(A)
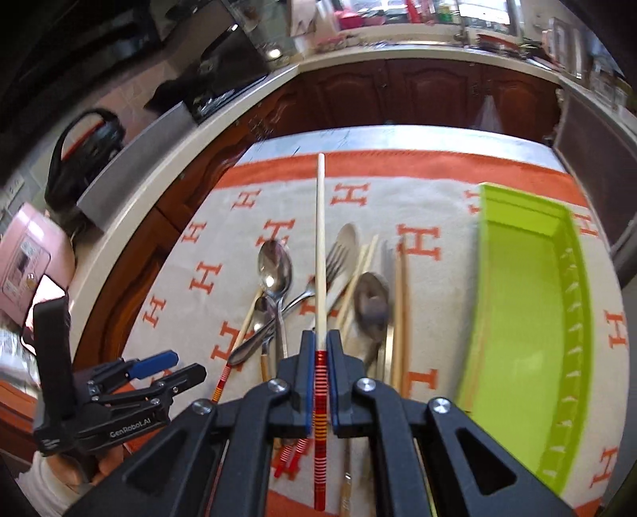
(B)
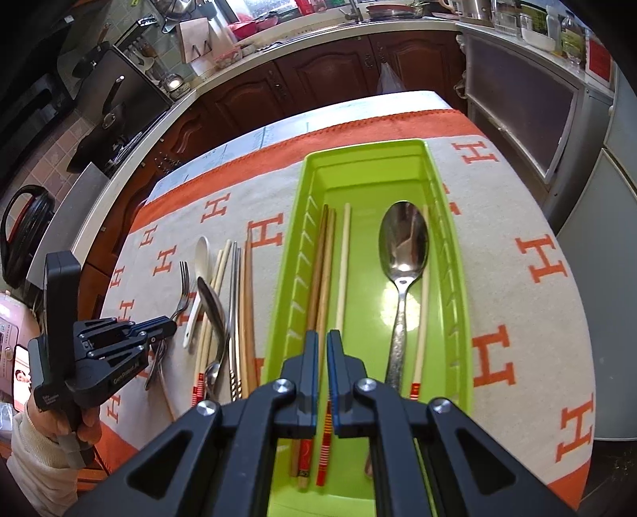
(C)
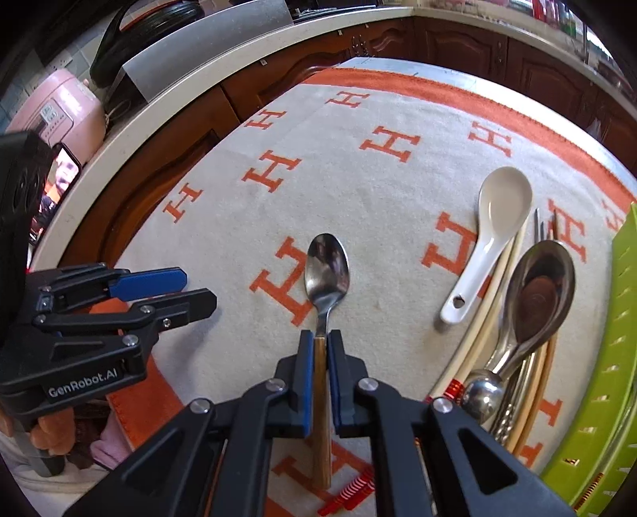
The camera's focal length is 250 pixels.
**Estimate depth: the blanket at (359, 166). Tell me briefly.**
Roughly 7.2 inches.

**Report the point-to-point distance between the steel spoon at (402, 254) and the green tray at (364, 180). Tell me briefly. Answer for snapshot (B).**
Around 4.2 inches, point to point.

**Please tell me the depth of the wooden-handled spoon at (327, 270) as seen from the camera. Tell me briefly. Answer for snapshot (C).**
Maybe 5.6 inches.

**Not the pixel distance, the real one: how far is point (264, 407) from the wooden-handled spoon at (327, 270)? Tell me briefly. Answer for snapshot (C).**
About 3.5 inches.

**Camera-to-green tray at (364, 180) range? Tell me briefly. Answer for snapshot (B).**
9.3 inches from the camera.

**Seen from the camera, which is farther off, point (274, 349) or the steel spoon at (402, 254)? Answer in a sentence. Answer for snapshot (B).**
The steel spoon at (402, 254) is more distant.

